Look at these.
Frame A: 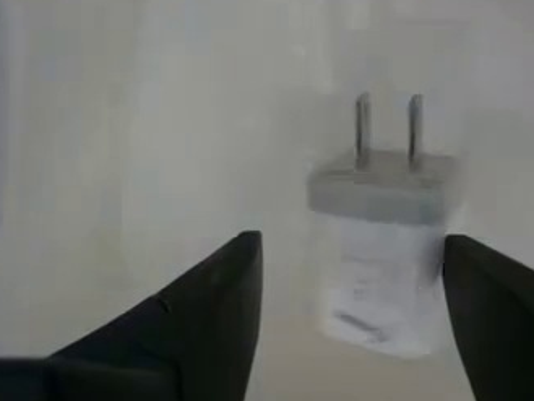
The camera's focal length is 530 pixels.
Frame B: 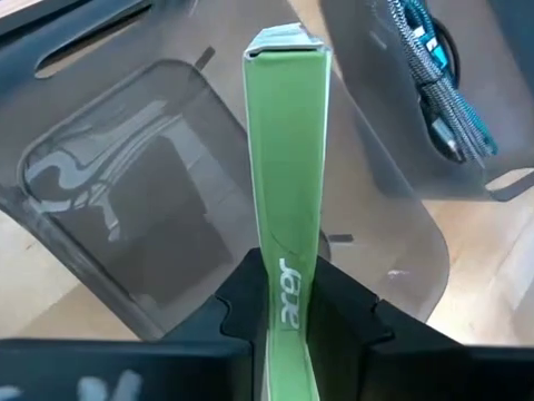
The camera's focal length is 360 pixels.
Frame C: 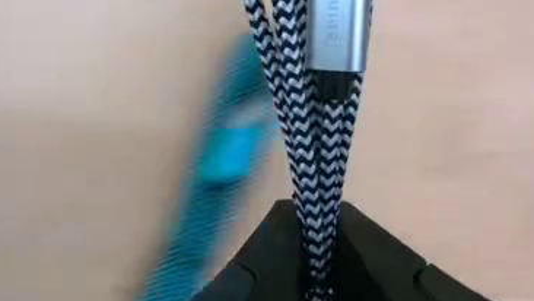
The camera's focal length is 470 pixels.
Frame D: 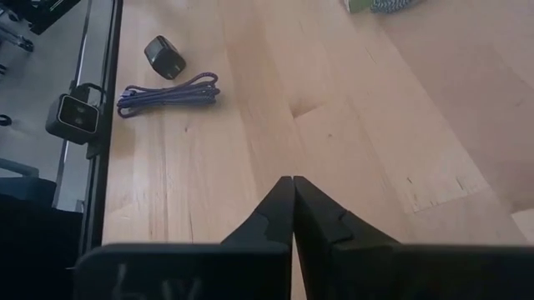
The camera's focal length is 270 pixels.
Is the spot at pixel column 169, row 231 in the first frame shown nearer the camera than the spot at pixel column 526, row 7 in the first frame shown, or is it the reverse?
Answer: spot at pixel column 526, row 7 in the first frame shown
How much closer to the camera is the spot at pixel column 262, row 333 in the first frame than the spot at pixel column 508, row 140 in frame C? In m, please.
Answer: 0.026
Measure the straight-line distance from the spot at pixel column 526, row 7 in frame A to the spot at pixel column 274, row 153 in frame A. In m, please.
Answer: 0.075
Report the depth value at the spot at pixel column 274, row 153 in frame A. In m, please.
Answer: 0.150
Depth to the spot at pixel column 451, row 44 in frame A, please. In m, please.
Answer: 0.129
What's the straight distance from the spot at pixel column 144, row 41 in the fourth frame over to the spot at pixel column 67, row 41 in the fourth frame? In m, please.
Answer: 2.964
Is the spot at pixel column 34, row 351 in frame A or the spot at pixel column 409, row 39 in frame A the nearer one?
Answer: spot at pixel column 409, row 39 in frame A
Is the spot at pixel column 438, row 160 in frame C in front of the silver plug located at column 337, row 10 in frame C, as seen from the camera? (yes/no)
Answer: No.
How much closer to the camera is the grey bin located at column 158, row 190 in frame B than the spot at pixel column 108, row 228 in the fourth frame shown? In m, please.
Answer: 0.076
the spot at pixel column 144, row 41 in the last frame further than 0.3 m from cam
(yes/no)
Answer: Yes.
